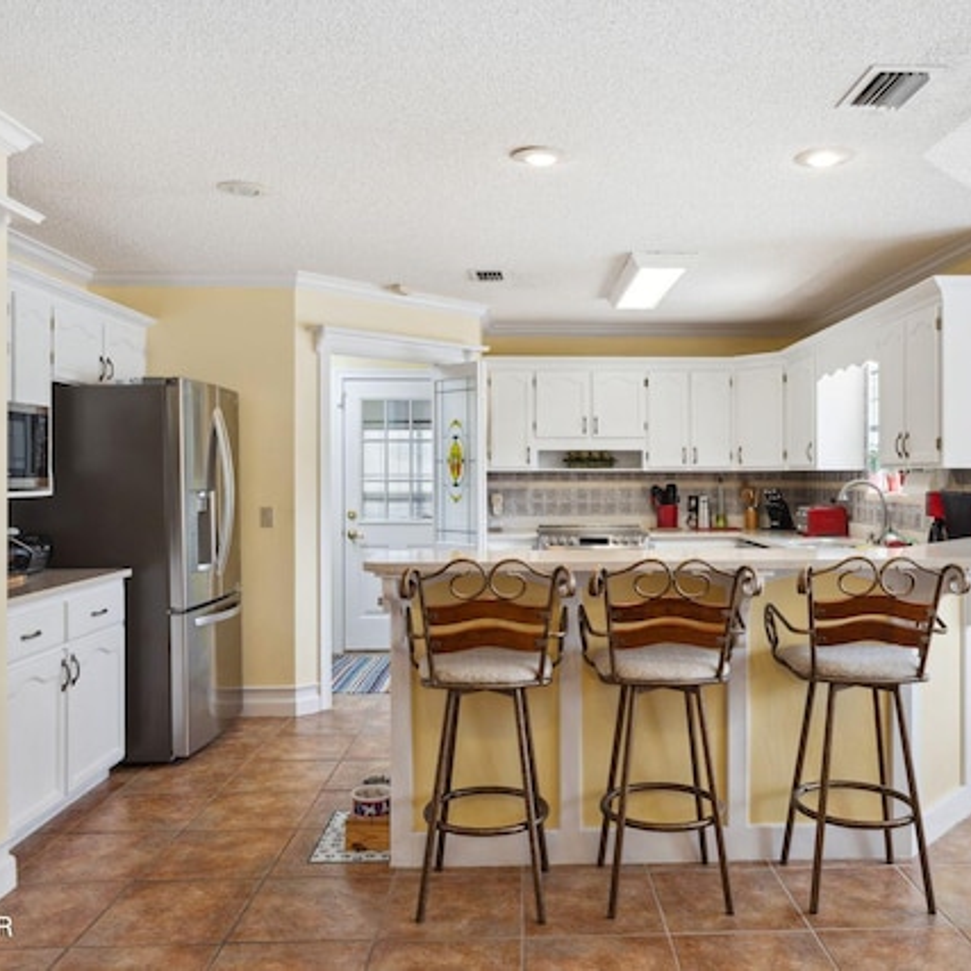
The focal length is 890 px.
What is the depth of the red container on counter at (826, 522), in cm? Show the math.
Edges: (804, 520), (849, 520)
Physical size ~ 30.1 cm
Apparent size = 849 - 804 = 45 px
Depth = focal length * physical size / apparent size = 890 * 30.1 / 45 = 595.3 cm
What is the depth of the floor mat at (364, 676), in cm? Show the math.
Edges: (332, 673), (389, 673)
Physical size ~ 39.2 cm
Apparent size = 389 - 332 = 57 px
Depth = focal length * physical size / apparent size = 890 * 39.2 / 57 = 612.1 cm
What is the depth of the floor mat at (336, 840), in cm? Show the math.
Edges: (309, 857), (389, 855)
Physical size ~ 28.6 cm
Apparent size = sqrt((389 - 309)**2 + (857 - 855)**2) = 80 px
Depth = focal length * physical size / apparent size = 890 * 28.6 / 80 = 318.2 cm
